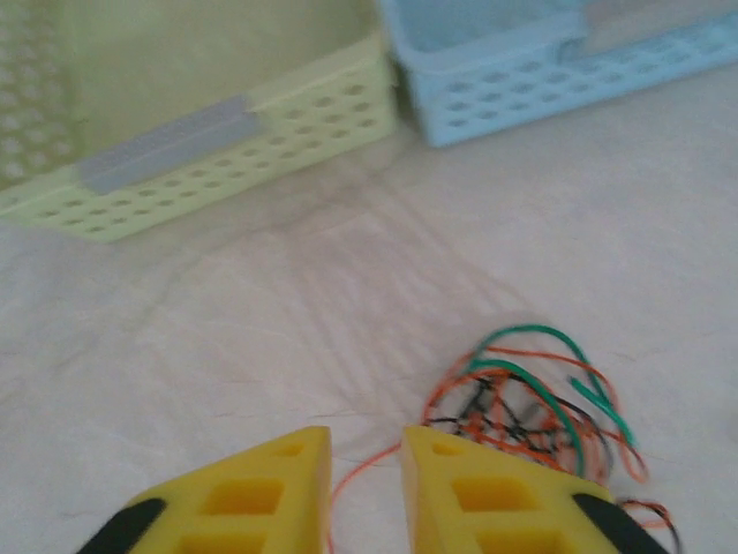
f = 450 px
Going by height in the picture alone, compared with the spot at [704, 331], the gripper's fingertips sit lower.
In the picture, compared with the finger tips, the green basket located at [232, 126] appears higher.
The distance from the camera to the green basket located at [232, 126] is 18 cm.
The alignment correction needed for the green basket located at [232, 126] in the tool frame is 5 cm to the left and 5 cm up.
